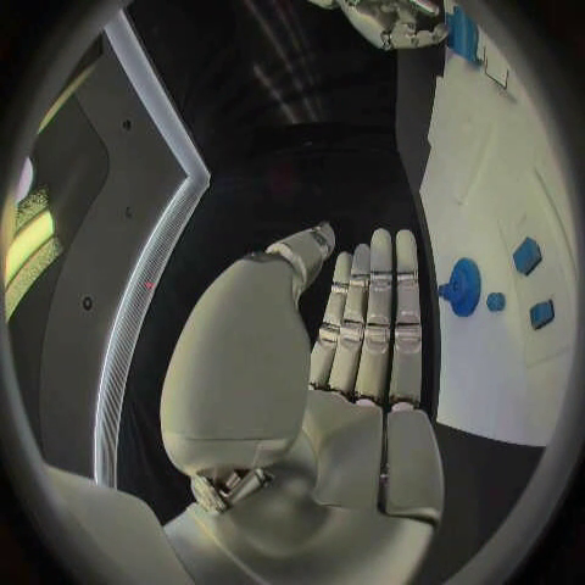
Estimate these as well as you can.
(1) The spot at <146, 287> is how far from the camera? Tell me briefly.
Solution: Looks like 98.5 cm.
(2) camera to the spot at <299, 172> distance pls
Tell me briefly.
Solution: Around 94.9 cm.
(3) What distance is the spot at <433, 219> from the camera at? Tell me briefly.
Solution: Depth: 23.3 cm.
